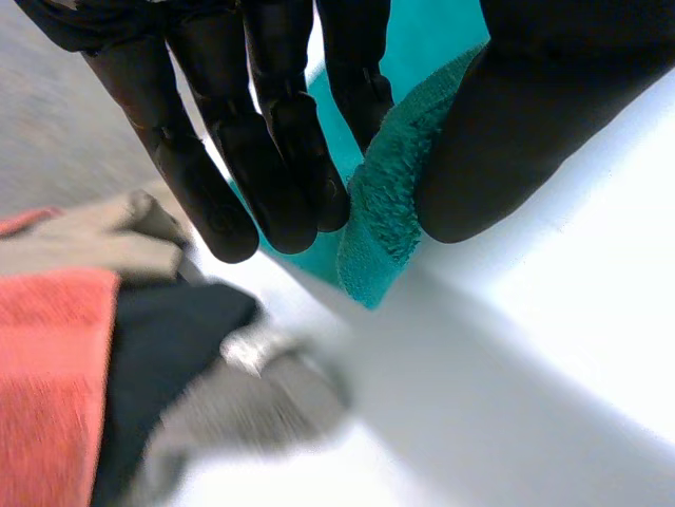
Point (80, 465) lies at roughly 0.22 m from the camera.
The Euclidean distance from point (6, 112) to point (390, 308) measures 0.51 m.
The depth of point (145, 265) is 0.29 m.
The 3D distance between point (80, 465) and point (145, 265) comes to 0.13 m.
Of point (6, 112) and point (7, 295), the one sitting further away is point (6, 112).
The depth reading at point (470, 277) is 0.22 m.
